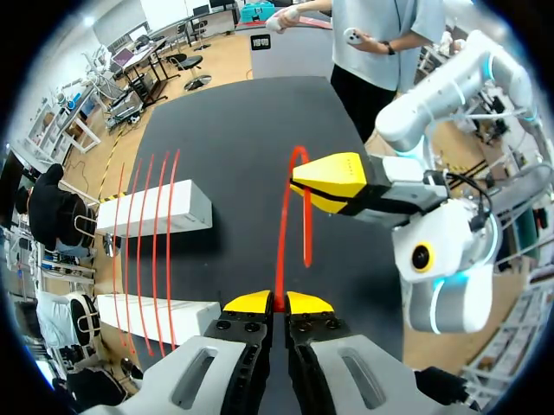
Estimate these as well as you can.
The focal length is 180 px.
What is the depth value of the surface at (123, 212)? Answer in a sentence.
Along the camera's viewing axis, the surface at (123, 212) is 26.8 cm out.
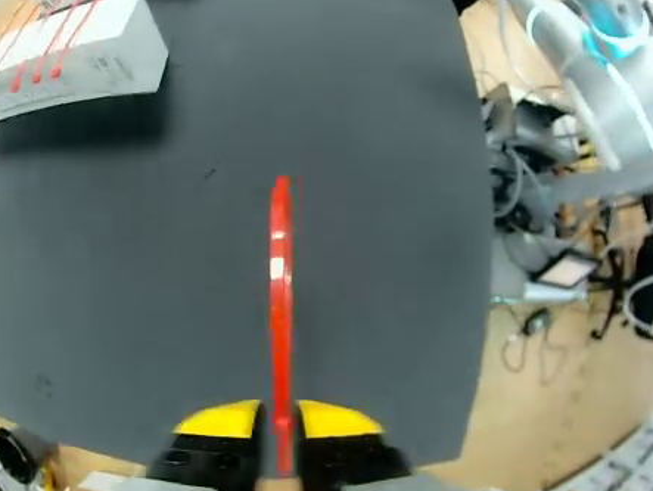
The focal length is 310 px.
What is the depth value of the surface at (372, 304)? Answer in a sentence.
Along the camera's viewing axis, the surface at (372, 304) is 30.7 cm out.
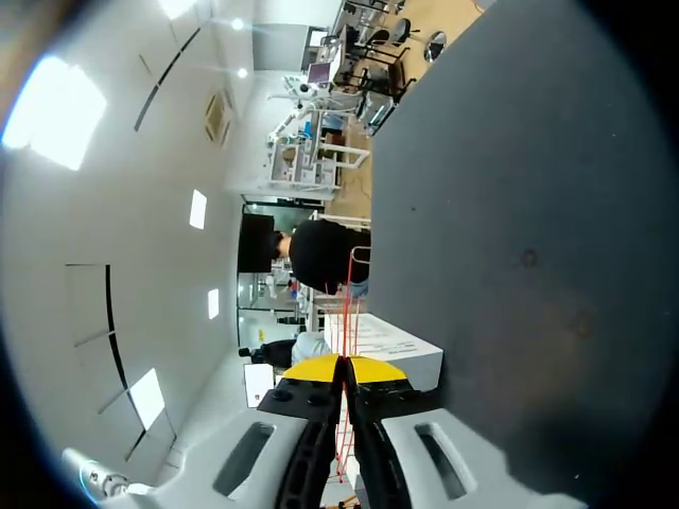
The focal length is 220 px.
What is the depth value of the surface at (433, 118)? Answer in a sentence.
Along the camera's viewing axis, the surface at (433, 118) is 29.3 cm out.
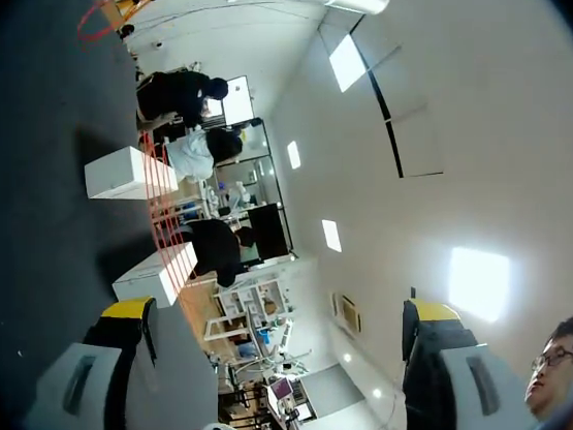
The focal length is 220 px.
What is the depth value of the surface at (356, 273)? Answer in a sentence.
Along the camera's viewing axis, the surface at (356, 273) is 345.6 cm out.
